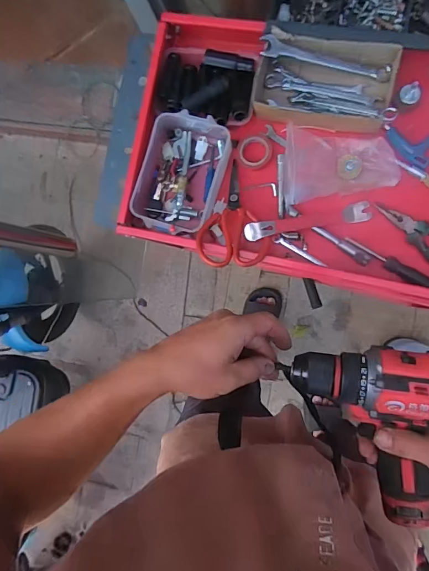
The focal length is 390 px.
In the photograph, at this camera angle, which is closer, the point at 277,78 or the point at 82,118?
the point at 277,78

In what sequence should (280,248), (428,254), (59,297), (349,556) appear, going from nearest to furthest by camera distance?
(349,556), (428,254), (280,248), (59,297)

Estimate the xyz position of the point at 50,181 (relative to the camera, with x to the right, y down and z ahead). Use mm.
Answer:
(-598, -379, 1406)

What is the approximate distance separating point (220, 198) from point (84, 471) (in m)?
0.444

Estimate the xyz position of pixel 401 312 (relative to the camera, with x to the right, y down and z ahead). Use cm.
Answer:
(56.1, 8.2, 116.1)

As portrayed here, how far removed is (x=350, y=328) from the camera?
1.217 m

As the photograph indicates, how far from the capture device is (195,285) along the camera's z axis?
1317 mm

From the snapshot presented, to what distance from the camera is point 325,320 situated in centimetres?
123.5

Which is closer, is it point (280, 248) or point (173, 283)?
point (280, 248)

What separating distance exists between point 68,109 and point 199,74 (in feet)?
2.968

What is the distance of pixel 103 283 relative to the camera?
1.347 metres

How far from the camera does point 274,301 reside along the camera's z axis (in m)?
1.232

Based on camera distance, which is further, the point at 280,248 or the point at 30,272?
the point at 30,272

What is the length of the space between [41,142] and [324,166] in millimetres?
1175

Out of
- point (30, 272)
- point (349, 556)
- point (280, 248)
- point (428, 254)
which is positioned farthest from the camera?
point (30, 272)

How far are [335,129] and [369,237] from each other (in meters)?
0.179

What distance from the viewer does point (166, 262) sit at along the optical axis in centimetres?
131.7

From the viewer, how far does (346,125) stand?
60.0 centimetres

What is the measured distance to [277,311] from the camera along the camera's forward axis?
4.083 ft

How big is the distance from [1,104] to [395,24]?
1.334 meters

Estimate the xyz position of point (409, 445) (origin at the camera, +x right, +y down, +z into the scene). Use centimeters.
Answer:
(17.5, 14.3, 34.7)

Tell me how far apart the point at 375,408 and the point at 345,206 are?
361mm

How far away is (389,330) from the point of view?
1179 mm
